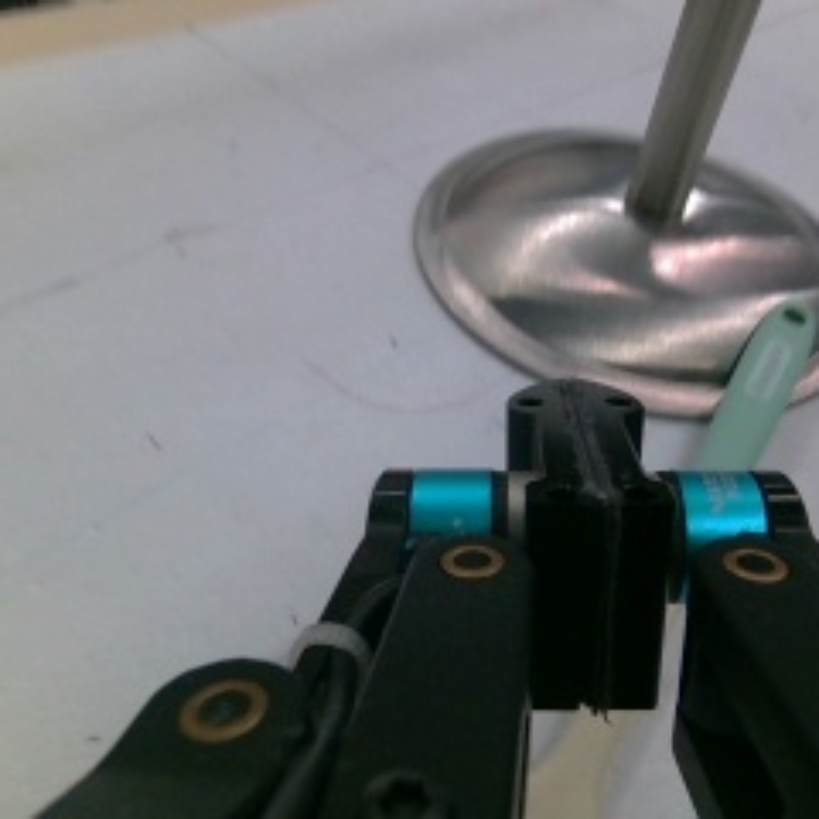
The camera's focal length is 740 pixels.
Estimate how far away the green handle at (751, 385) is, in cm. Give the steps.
True size ≈ 1.5 cm
Opposite edges: (732, 377), (785, 401)
Apparent size = √((785 − 732)² + (401 − 377)²) = 58 px
Depth = focal length × true size / apparent size = 740 × 1.5 / 58 = 19.1 cm
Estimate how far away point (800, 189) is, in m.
0.29
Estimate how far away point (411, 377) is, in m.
0.20
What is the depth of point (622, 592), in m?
0.07
